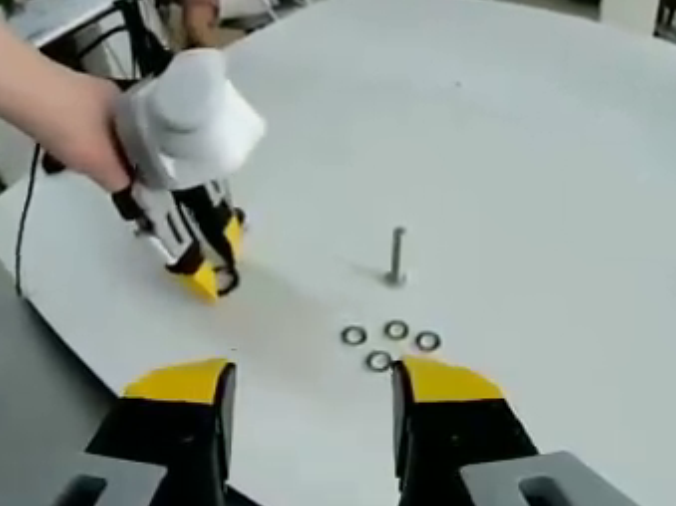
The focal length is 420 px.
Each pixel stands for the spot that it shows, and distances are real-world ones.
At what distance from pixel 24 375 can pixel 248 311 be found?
214 mm

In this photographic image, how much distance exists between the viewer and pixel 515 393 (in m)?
0.27

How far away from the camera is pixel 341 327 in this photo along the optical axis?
1.053 ft

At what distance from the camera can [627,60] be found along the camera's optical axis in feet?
2.16

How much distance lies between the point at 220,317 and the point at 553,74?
64.0cm

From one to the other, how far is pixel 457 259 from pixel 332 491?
0.21m

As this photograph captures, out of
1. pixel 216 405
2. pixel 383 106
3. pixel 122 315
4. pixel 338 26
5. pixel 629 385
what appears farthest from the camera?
pixel 338 26

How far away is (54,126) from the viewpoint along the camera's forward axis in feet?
0.66

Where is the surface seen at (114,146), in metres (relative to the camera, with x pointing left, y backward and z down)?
(0.136, -0.226, -0.062)

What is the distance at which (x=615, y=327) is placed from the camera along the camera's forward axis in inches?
11.49

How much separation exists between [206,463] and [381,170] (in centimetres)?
40.7

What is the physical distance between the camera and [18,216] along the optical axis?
43.2 centimetres

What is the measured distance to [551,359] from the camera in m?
0.28

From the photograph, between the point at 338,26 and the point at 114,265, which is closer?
the point at 114,265

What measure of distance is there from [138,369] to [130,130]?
0.614 feet

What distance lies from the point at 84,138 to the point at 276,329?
0.20 metres

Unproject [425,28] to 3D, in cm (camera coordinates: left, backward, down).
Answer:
(-19.4, -77.8, -45.7)

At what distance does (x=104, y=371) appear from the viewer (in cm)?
29.1

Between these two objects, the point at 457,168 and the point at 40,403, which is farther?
the point at 457,168

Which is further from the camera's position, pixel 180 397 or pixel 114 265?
pixel 114 265

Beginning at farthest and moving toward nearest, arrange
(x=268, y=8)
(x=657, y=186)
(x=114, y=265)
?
(x=268, y=8), (x=657, y=186), (x=114, y=265)

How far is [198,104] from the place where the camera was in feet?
0.62

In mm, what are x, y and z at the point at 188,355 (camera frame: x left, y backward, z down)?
(112, -306, 83)
